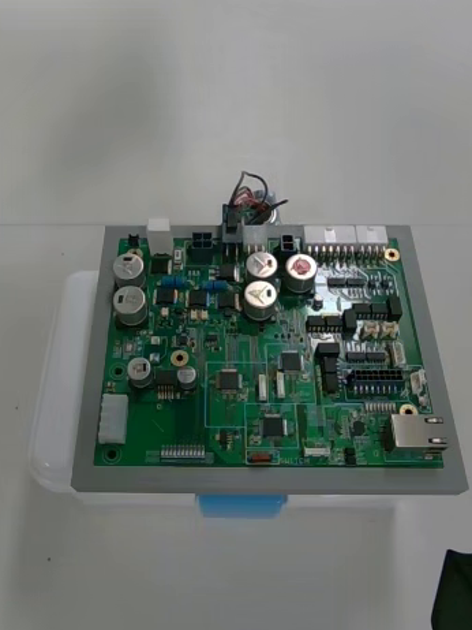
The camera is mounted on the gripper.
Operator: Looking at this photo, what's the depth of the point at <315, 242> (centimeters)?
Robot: 31.7 cm
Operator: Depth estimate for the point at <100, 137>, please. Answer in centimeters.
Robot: 57.9 cm
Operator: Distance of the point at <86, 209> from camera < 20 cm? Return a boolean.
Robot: False
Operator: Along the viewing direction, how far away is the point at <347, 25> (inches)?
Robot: 27.7 in
